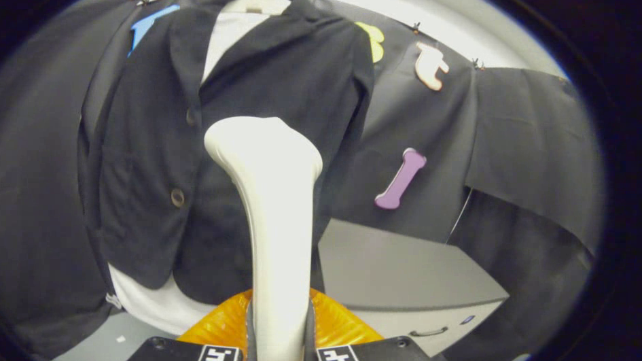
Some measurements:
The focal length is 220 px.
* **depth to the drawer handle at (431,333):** 0.296 meters.
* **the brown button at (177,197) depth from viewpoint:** 0.247 meters.
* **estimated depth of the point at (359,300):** 0.255 meters.
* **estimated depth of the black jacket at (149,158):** 0.238 meters.
